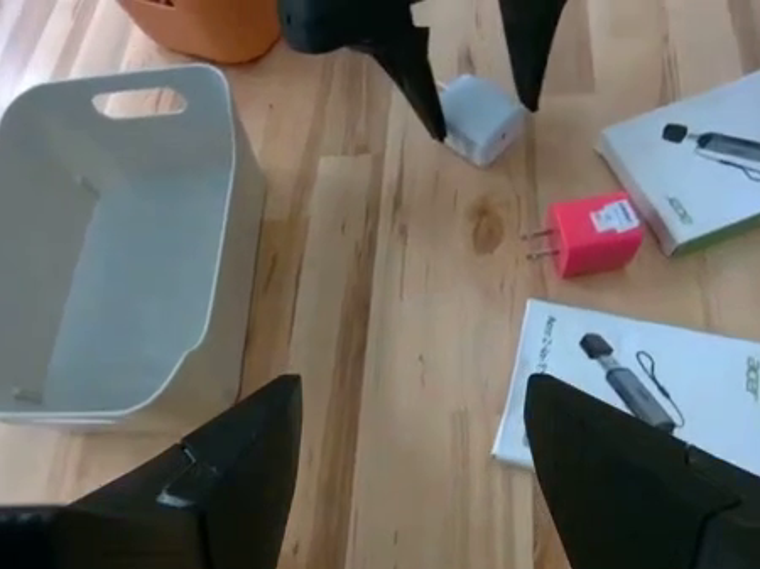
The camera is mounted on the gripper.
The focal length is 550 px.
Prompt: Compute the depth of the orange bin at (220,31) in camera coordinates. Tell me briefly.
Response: About 380 millimeters.

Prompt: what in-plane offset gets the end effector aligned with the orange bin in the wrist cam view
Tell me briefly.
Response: It needs 120 millimeters left and 108 millimeters up.

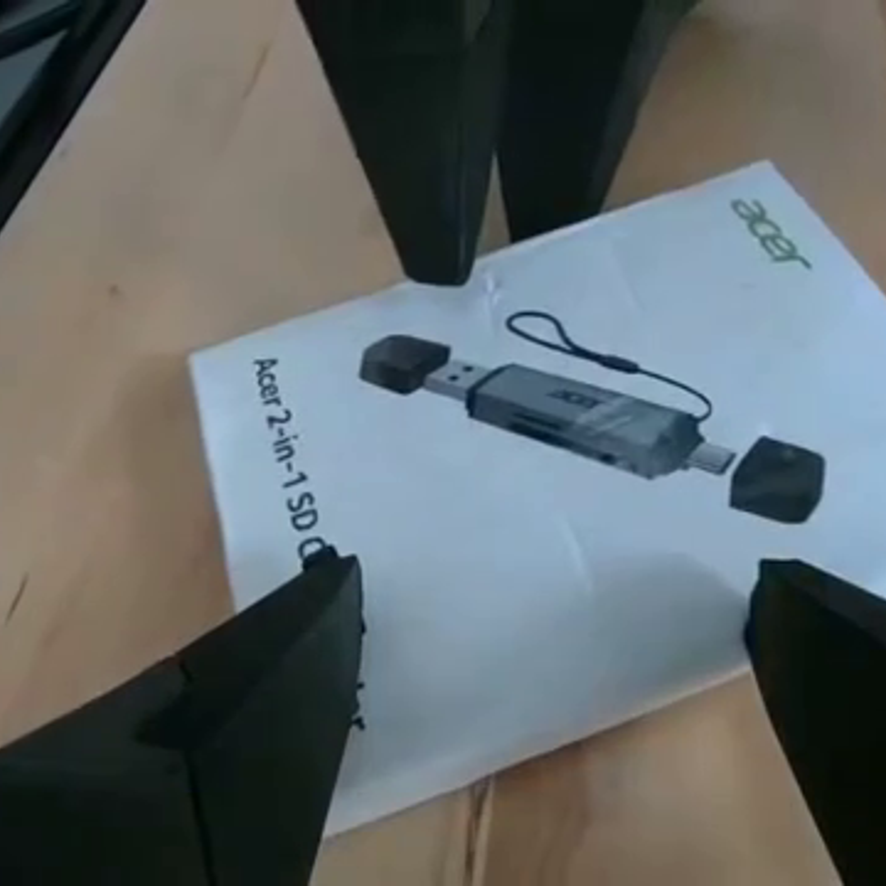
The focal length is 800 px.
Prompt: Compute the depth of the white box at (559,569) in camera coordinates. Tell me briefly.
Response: About 114 millimeters.

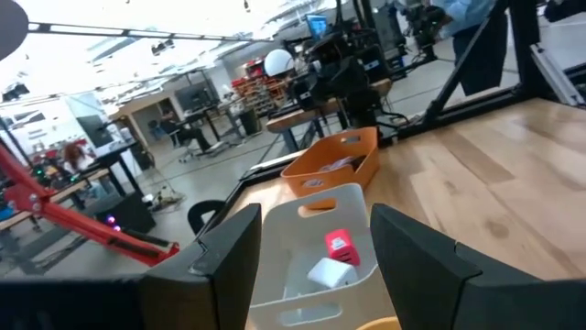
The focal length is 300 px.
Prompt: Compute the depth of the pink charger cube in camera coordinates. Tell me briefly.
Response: About 367 millimeters.

